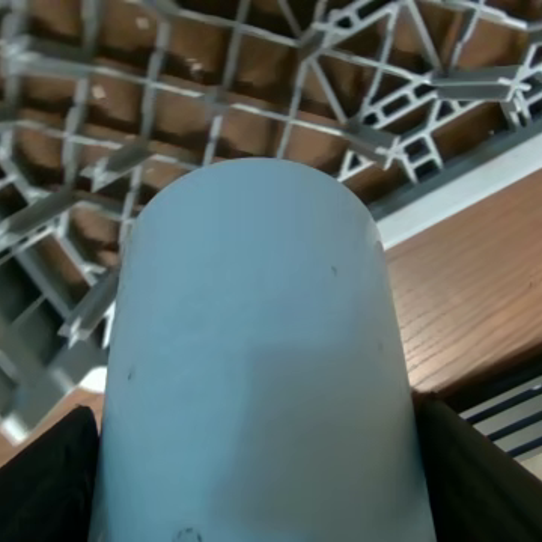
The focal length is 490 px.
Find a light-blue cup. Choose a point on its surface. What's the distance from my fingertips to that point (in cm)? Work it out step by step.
Where the fingertips would meet: at (247, 448), depth ≈ 9.5 cm
Light-blue cup: at (261, 288), depth ≈ 8.7 cm
Forward = object depth - fingertip depth = 8.7 - 9.5 = -0.8 cm
Right of the fingertips ≈ 0.2 cm
Down from the fingertips ≈ -3.1 cm
Total distance = √(forward² + right² + down²) = √((-0.8)² + 0.2² + (-3.1)²) = 3.2 cm
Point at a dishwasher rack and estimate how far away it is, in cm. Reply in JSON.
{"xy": [268, 91], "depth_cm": 27.0}
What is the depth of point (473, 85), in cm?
24.8
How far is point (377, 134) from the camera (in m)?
0.248
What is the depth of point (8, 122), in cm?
25.8
